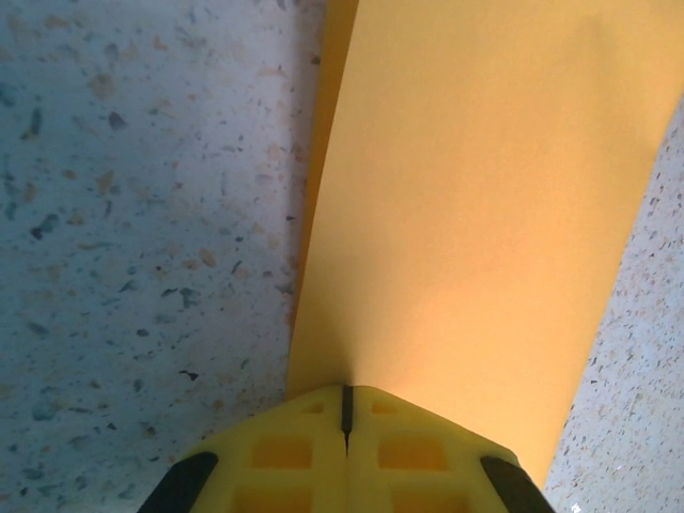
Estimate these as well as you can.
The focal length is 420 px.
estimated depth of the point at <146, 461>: 76 mm
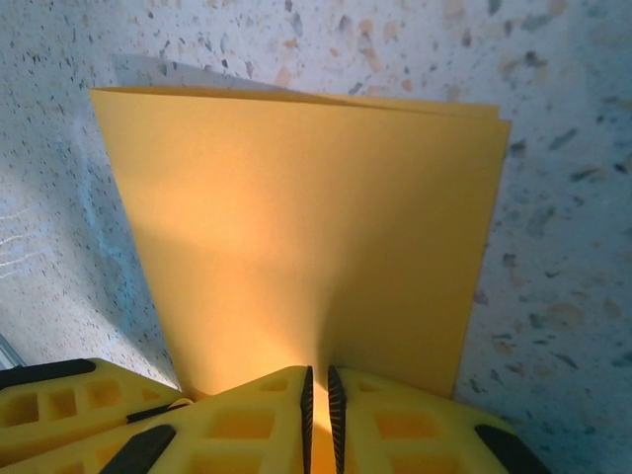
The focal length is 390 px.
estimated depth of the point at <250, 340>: 106 mm
